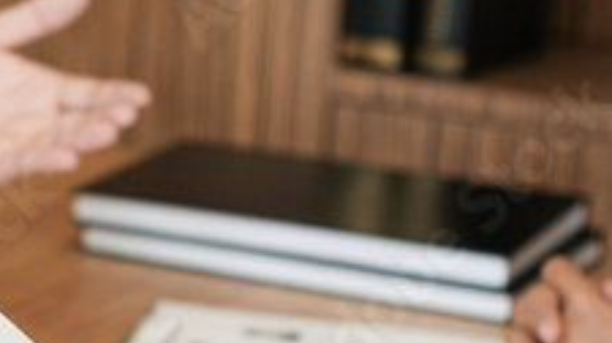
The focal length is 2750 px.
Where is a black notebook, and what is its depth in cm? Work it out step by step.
Location: (335, 216)
Endpoints: (74, 194), (575, 238)
Apparent span = √((575 - 74)² + (238 - 194)²) = 503 px
Actual span ≈ 28.5 cm
Depth = focal length × actual span / apparent span = 2750 × 28.5 / 503 = 155.8 cm
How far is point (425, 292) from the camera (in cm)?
148.2
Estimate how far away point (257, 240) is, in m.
1.532
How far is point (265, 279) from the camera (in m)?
1.529
